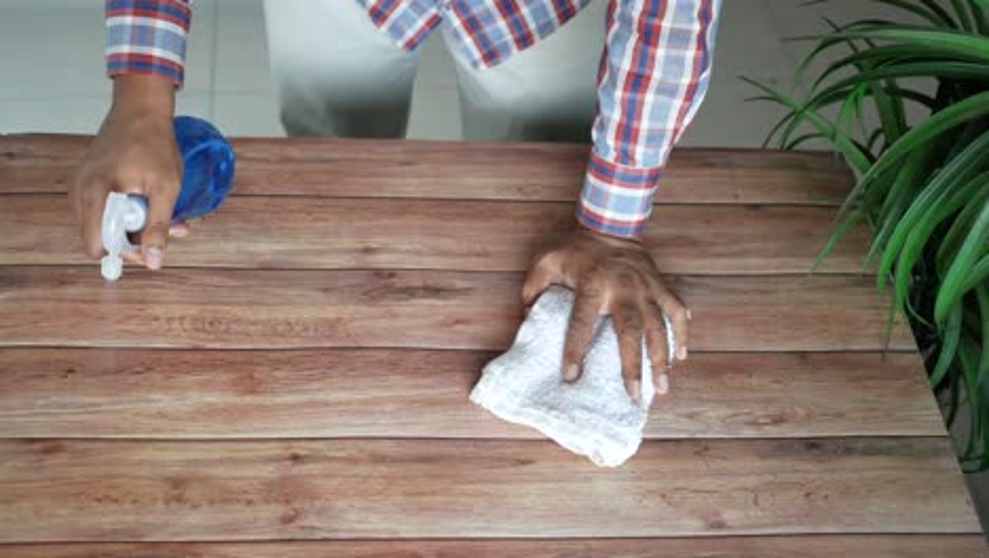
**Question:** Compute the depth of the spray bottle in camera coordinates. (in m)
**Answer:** 1.72 m

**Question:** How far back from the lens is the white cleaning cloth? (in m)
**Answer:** 1.63 m

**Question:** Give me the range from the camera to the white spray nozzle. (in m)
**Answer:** 1.56 m

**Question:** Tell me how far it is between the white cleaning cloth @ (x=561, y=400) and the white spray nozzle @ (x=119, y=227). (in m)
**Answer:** 0.45 m

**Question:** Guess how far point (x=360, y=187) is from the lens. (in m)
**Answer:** 1.84 m

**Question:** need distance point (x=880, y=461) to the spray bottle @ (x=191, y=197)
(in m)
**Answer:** 0.75 m

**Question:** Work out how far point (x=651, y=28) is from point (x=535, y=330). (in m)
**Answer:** 0.32 m

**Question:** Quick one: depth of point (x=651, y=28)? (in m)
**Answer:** 1.60 m

